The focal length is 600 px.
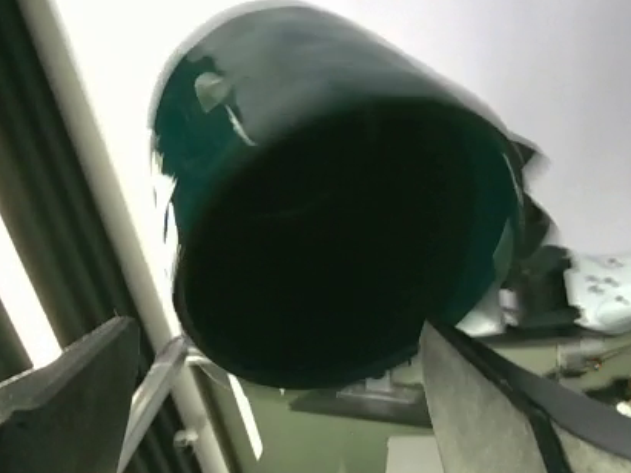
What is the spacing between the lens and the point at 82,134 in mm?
2418

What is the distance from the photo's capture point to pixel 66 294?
7.714ft

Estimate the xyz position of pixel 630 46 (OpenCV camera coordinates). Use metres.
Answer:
(0.364, -0.220, 0.714)

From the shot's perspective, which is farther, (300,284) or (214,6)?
(214,6)

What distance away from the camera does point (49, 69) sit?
2.271 metres

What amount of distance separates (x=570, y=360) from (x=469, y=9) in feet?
1.716

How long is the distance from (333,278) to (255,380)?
2.05 inches

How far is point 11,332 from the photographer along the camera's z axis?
1989 millimetres

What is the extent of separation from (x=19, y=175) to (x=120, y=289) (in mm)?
760

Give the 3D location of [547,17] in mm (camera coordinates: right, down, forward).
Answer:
(269, -255, 714)

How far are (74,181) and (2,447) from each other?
2513mm

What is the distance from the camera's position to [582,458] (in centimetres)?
7.0

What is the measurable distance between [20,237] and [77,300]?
41.0 centimetres

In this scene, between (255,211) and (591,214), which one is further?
(591,214)

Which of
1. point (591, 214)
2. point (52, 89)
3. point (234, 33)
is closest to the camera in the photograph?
point (234, 33)

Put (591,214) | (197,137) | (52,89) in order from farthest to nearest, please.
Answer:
(52,89)
(591,214)
(197,137)

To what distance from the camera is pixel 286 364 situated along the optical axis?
167mm

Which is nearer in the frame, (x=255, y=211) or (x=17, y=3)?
(x=255, y=211)

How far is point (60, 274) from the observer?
7.568 ft

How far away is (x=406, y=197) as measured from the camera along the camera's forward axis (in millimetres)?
188

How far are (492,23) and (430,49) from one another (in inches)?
2.99

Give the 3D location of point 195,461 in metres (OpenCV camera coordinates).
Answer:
(-0.657, 1.230, 3.233)

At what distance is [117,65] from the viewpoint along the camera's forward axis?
32.61 inches
